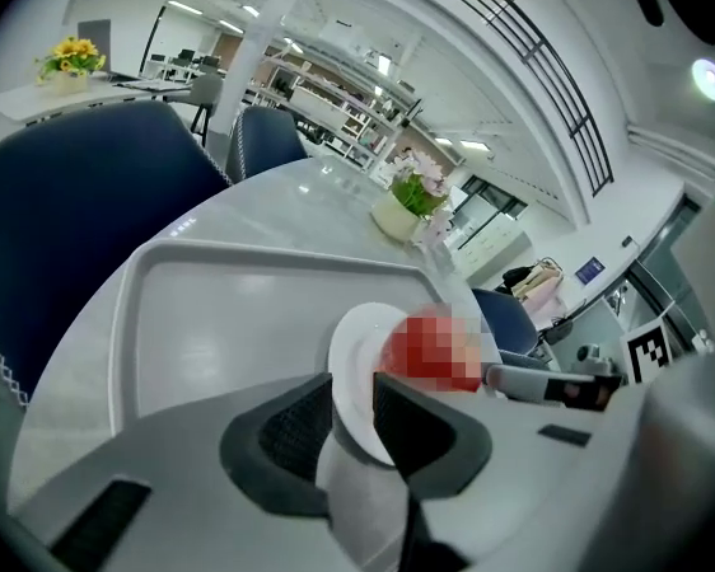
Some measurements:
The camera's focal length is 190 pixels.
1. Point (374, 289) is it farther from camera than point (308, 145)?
nope
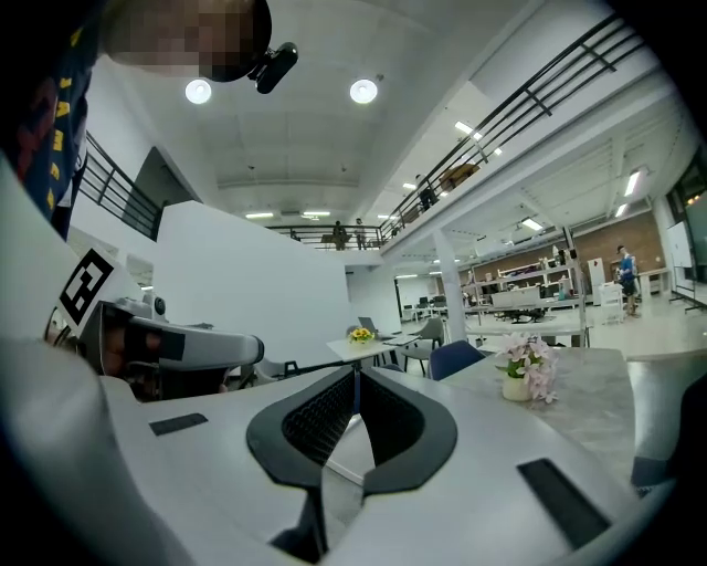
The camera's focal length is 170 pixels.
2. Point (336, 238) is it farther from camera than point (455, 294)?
yep
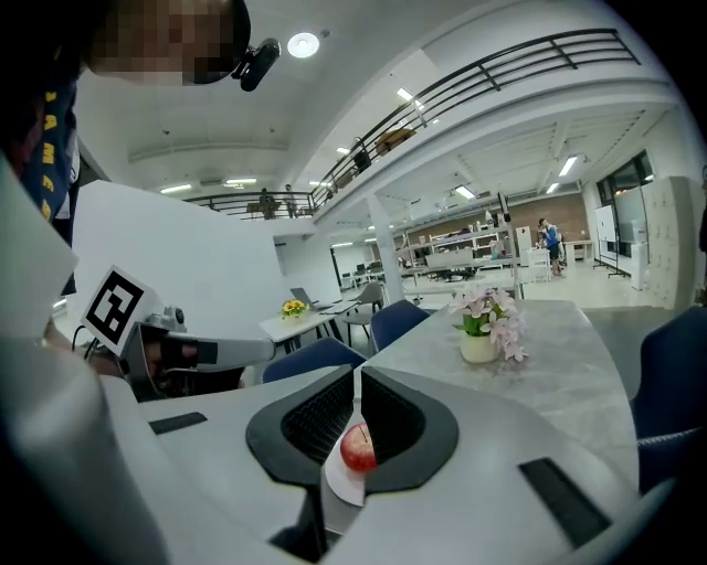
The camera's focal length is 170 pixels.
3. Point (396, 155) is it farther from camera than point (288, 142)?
nope
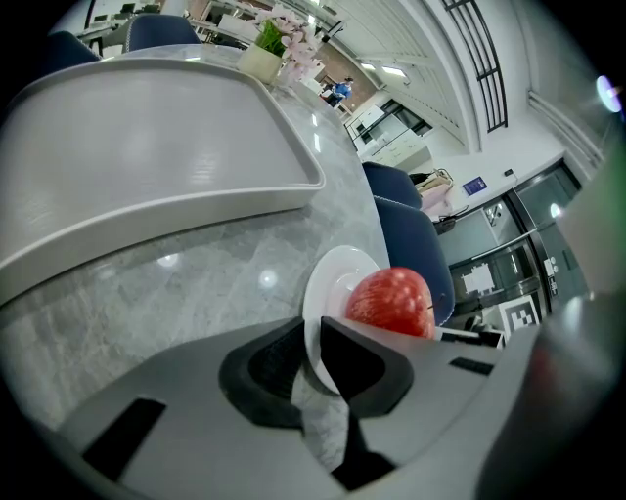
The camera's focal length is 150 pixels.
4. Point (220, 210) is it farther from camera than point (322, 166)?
nope
